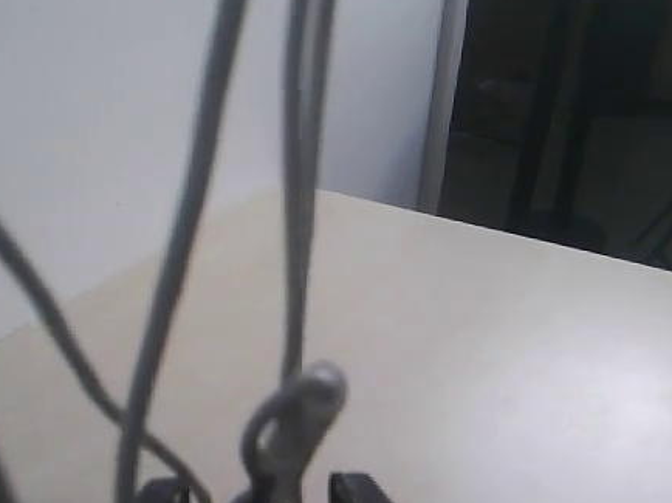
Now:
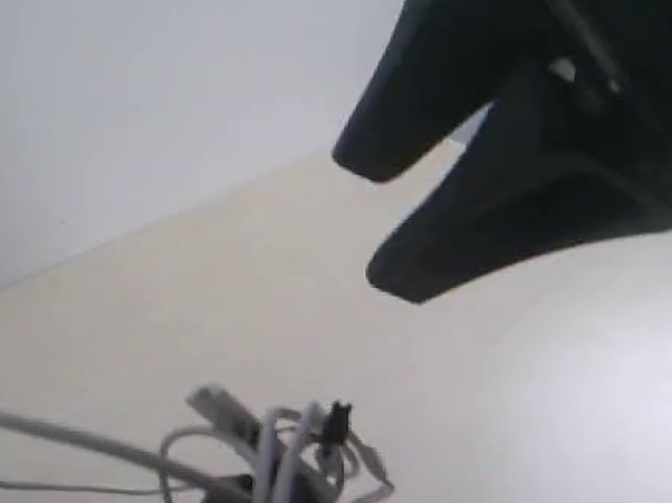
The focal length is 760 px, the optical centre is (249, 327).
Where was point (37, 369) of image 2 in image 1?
out of view
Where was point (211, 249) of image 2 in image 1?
[119, 329]
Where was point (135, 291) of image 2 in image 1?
[44, 381]
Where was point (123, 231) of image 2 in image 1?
[26, 321]
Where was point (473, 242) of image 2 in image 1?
moved
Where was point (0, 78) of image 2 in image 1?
out of view
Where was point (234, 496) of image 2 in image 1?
on the gripper
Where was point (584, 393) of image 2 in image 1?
[497, 425]
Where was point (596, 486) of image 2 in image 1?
out of view
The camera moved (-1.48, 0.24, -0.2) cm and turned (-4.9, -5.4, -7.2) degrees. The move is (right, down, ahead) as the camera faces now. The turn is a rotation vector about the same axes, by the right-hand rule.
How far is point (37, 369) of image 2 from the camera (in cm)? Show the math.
In image 1: out of view, so can't triangulate
Depth by eye ≈ 59.5 cm
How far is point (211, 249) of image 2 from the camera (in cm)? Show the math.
In image 1: (119, 329)
Lens distortion: small
Without the rotation = (119, 329) rotated by (4.9, 5.4, 7.2) degrees = (196, 253)
Parallax in x = 196 − 211 = -15 px
Pixels from centre = 196 − 249 = -53 px
Depth = (focal length × move right − pixels from centre × move ahead) / parallax = (760 × (-1.48) − (-53) × (-0.2)) / (-15) = (-1124.8 − 10.6) / (-15) = -1135.4 / (-15) = 75.7 cm
